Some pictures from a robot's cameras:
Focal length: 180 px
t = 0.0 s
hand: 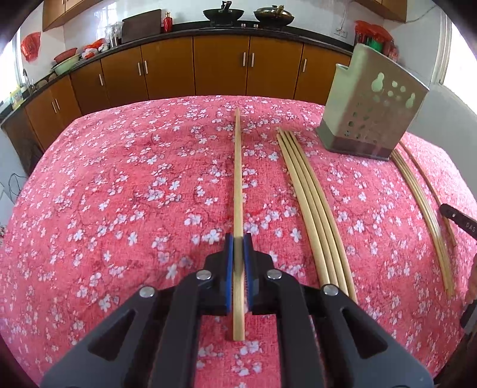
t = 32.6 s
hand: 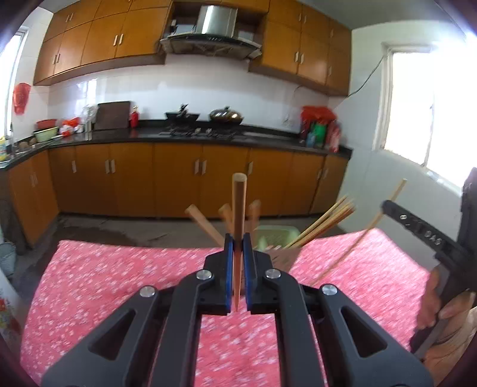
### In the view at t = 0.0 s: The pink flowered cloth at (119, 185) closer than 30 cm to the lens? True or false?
True

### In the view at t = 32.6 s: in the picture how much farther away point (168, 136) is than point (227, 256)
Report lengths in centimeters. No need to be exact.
121 cm

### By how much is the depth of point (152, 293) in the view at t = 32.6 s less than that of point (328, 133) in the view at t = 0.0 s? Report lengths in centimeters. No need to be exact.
15 cm

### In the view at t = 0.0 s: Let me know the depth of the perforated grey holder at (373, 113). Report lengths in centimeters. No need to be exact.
16 cm

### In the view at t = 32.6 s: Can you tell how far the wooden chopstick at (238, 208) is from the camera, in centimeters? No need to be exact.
10 cm

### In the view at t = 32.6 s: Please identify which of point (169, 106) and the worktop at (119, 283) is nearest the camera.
The worktop at (119, 283)

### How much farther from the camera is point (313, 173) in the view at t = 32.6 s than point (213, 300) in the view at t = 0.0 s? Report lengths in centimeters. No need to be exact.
164 cm

